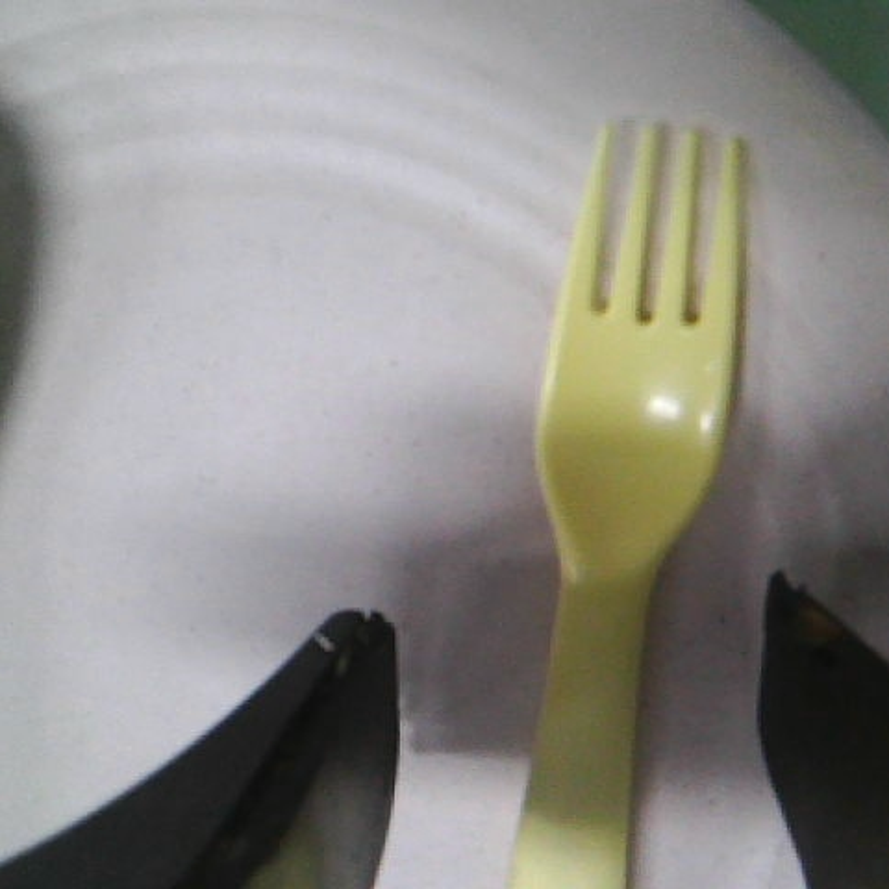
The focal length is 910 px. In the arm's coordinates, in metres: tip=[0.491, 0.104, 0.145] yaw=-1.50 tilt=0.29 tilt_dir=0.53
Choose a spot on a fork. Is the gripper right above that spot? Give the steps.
Fork: pixel (638, 397)
Going straight down, the gripper lands at: (587, 645)
Offset right in the picture: about 0.007 m
Offset up in the picture: about 0.034 m
Picture right, in the arm's axes = (cos(yaw), sin(yaw)) = (cos(-1.50), sin(-1.50)) = (0.071, -0.997)
Picture up, in the arm's axes = (-sin(yaw), cos(yaw)) = (0.997, 0.071)
Move = offset right * picture right + offset up * picture up = 0.007 * (0.071, -0.997) + 0.034 * (0.997, 0.071) = (0.034, -0.005) m
Goal = tip + move = (0.491, 0.104) + (0.034, -0.005) = (0.525, 0.099) m
Distance to move = sqrt(0.034^2 + (-0.005)^2) = 0.034 m
Lined up (within 0.02 m)? 0.034 >= 0.02, so no
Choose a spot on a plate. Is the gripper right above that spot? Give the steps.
Plate: pixel (271, 223)
Going straight down, the gripper lands at: (587, 645)
Offset right in the picture: about -0.045 m
Offset up in the picture: about 0.059 m
Picture right, in the arm's axes = (cos(yaw), sin(yaw)) = (cos(-1.50), sin(-1.50)) = (0.071, -0.997)
Picture up, in the arm's axes = (-sin(yaw), cos(yaw)) = (0.997, 0.071)
Move = offset right * picture right + offset up * picture up = -0.045 * (0.071, -0.997) + 0.059 * (0.997, 0.071) = (0.056, 0.049) m
Goal = tip + move = (0.491, 0.104) + (0.056, 0.049) = (0.547, 0.153) m
Distance to move = sqrt(0.056^2 + 0.049^2) = 0.074 m
Lined up (within 0.02 m)? 0.074 >= 0.02, so no
